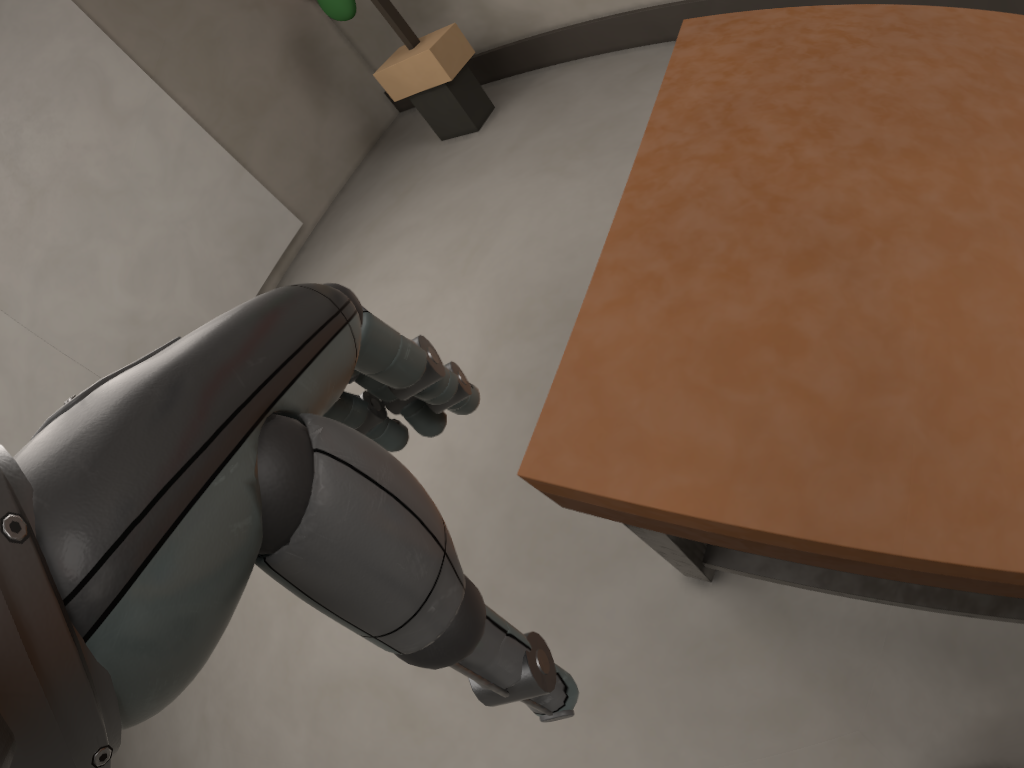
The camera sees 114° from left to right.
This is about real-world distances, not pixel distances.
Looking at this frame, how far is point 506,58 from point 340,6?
1147 mm

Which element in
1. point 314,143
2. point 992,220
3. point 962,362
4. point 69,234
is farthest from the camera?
point 314,143

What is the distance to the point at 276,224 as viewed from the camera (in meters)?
2.91

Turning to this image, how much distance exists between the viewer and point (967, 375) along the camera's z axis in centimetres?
33.3

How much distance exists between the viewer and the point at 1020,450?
0.915 ft

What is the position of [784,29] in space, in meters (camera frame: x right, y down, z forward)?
(0.500, -0.651, 0.691)

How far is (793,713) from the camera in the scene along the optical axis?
2.670 feet

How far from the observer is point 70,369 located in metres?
1.98

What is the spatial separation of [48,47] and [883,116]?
3.40 m

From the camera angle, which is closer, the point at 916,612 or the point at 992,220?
the point at 992,220

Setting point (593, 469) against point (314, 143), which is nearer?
point (593, 469)

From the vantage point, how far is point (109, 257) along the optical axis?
208.6cm

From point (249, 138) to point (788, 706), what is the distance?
364.0 centimetres

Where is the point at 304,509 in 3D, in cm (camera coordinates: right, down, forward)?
(-3.6, 2.2, 8.2)

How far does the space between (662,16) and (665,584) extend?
2.71m

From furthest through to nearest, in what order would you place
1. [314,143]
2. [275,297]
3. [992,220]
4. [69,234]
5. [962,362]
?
[314,143]
[69,234]
[992,220]
[962,362]
[275,297]

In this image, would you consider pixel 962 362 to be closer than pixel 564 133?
Yes

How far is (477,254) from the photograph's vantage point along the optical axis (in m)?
2.09

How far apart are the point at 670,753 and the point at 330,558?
119.2 cm

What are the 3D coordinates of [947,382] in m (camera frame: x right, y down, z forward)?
(0.389, -0.001, 0.342)

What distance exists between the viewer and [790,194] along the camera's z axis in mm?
524

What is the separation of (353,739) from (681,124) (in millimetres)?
1749

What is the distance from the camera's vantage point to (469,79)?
2.58 metres
